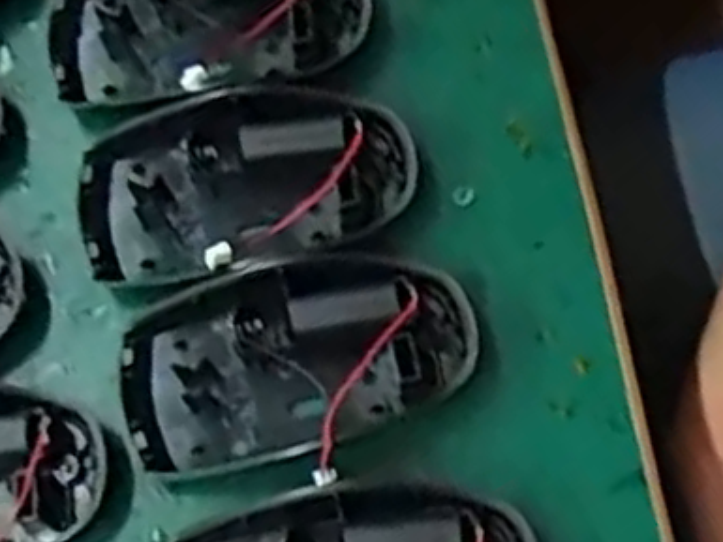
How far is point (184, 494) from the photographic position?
355 mm

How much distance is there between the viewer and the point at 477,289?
0.374 metres

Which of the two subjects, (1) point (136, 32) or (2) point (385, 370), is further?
(1) point (136, 32)

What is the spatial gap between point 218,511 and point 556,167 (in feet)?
0.495

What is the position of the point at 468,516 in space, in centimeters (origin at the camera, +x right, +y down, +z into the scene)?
(3.0, 6.8, 33.9)

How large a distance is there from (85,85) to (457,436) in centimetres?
16.9

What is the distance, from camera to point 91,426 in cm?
37.0

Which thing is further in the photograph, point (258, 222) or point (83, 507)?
point (258, 222)

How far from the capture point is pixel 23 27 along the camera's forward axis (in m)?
0.425

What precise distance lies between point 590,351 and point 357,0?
0.139m

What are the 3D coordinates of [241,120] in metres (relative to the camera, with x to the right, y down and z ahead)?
(-0.037, -0.046, 0.386)

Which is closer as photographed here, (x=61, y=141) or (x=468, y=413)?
(x=468, y=413)

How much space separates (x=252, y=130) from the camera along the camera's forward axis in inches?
15.13

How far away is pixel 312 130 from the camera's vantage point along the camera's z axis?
0.386 m

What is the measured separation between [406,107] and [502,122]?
0.031 metres

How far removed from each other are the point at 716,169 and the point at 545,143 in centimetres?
13.8

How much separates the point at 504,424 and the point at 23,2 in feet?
0.714

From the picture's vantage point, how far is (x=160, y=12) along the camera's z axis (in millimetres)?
412

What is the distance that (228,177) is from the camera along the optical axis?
1.283 ft

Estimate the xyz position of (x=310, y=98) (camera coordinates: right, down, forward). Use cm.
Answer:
(-1.6, -5.4, 39.5)

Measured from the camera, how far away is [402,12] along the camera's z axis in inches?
16.19
